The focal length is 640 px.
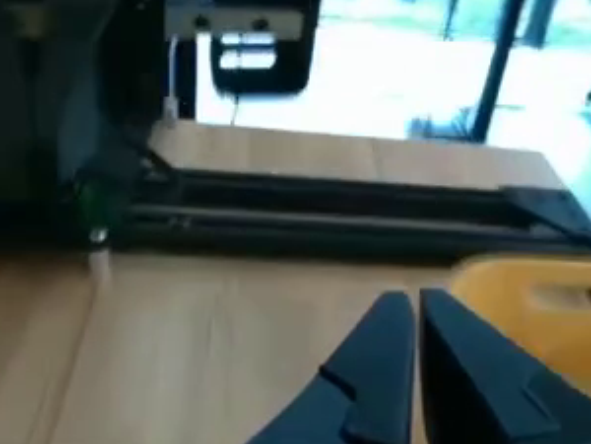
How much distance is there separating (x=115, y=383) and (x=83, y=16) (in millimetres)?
201

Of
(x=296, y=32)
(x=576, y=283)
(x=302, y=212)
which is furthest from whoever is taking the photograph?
(x=302, y=212)

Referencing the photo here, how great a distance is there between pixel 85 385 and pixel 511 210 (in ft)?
0.986

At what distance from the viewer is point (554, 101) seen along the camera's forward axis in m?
2.993

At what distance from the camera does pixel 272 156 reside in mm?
505

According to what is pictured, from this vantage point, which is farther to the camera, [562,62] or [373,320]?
[562,62]

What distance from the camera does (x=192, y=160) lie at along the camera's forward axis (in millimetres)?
490

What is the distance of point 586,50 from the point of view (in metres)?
3.106

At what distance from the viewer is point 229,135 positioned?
531 millimetres

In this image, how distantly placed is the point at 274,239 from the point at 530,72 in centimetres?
309.1

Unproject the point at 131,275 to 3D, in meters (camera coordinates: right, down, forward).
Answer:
(-0.096, 0.031, 0.390)

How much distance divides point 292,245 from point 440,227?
0.337 ft

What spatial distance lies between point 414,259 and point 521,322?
0.116 m

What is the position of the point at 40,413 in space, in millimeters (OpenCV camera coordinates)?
(-116, 87, 304)

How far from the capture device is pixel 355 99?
2.611 m

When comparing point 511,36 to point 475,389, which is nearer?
point 475,389

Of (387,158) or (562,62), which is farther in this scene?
(562,62)

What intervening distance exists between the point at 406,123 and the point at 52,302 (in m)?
2.221

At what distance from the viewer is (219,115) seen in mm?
560

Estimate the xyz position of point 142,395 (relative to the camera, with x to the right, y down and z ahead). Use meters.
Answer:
(-0.073, 0.084, 0.318)

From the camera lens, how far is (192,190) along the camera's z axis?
17.32 inches

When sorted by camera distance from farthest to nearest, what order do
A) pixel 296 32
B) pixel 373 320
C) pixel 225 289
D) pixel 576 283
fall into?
pixel 225 289 → pixel 576 283 → pixel 296 32 → pixel 373 320

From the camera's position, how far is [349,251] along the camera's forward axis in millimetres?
418
